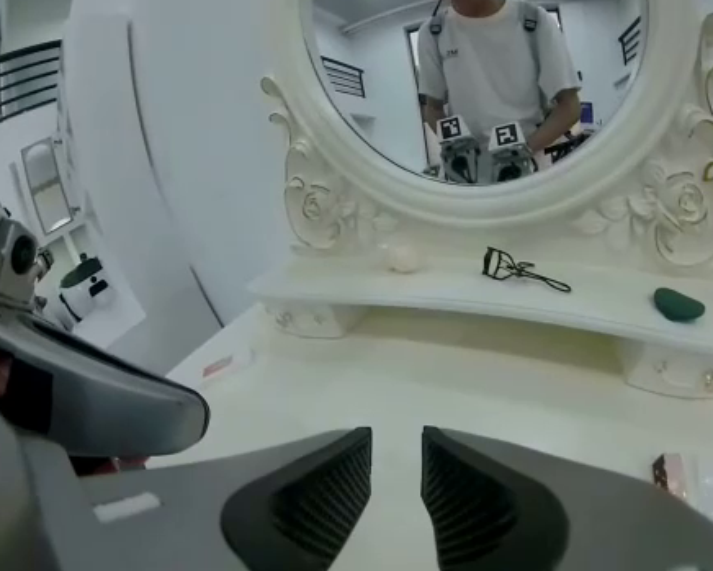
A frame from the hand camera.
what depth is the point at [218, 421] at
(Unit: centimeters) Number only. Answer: 28.7
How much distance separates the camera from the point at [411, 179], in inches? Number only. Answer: 12.2
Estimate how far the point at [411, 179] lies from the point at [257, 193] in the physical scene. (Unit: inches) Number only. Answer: 15.1
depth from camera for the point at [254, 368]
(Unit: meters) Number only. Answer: 0.367
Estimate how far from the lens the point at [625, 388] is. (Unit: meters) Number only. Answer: 0.157
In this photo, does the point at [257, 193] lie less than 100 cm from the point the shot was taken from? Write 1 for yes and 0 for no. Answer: 1
